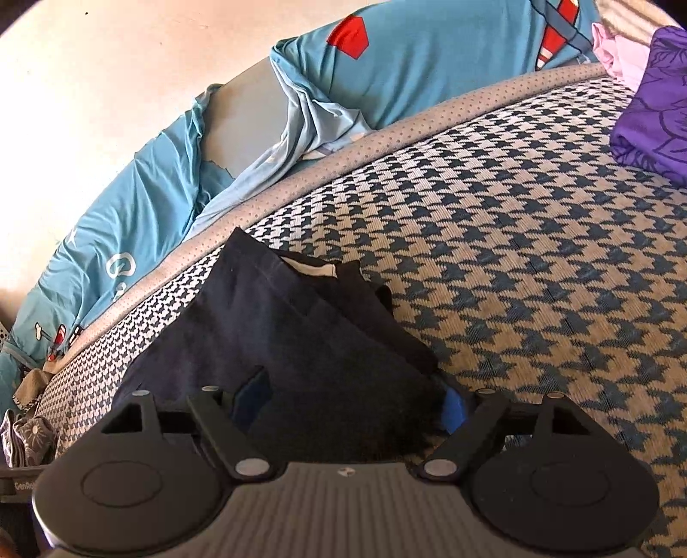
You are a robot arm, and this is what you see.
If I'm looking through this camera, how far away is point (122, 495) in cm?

4.0

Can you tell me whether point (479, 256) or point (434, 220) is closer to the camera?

point (479, 256)

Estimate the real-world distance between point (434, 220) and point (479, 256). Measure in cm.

5.1

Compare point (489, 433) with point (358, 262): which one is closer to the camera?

point (489, 433)

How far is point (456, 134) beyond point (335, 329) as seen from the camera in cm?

11.5

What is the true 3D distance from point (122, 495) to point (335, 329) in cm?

14.1

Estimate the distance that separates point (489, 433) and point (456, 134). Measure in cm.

31.3

